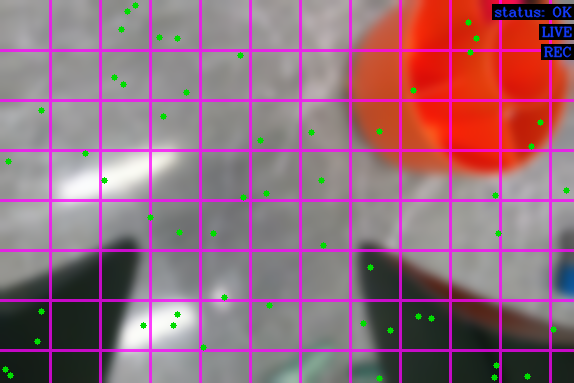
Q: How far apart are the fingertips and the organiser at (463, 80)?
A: roughly 0.210 metres
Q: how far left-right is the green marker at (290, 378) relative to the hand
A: 0.031 metres to the right
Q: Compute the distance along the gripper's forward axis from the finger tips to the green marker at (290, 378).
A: roughly 0.017 metres
